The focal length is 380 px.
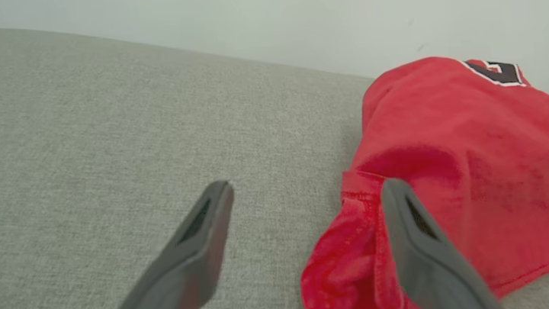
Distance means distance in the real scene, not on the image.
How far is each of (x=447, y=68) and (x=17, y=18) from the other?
23.81 inches

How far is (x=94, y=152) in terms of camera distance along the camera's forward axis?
0.766 feet

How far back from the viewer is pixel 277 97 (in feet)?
1.073

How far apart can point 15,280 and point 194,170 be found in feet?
0.328

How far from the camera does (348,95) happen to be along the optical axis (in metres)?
0.355

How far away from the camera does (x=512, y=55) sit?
611mm

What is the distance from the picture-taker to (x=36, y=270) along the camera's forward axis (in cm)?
17.0

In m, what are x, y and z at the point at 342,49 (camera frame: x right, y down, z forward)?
(0.110, -0.170, 0.599)

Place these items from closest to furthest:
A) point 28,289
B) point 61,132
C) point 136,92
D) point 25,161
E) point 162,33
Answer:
point 28,289, point 25,161, point 61,132, point 136,92, point 162,33

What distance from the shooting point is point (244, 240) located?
196 mm

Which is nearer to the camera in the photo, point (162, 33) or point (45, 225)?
point (45, 225)

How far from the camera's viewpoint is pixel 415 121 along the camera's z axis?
0.192m

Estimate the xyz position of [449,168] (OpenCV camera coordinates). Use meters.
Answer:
(0.081, 0.006, 0.170)

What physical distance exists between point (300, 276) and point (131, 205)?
0.095 meters

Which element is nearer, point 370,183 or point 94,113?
point 370,183

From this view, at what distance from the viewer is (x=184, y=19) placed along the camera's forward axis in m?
0.562

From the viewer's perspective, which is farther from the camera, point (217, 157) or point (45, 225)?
point (217, 157)

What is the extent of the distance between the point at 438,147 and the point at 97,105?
229 mm

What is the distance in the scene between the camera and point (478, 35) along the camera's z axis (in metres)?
0.594

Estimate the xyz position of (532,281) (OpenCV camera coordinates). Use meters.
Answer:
(0.144, 0.071, 0.203)

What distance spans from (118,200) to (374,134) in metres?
0.141

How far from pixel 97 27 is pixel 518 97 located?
0.560 meters

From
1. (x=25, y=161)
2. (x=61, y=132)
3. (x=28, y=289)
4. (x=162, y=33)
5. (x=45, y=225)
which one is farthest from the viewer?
(x=162, y=33)
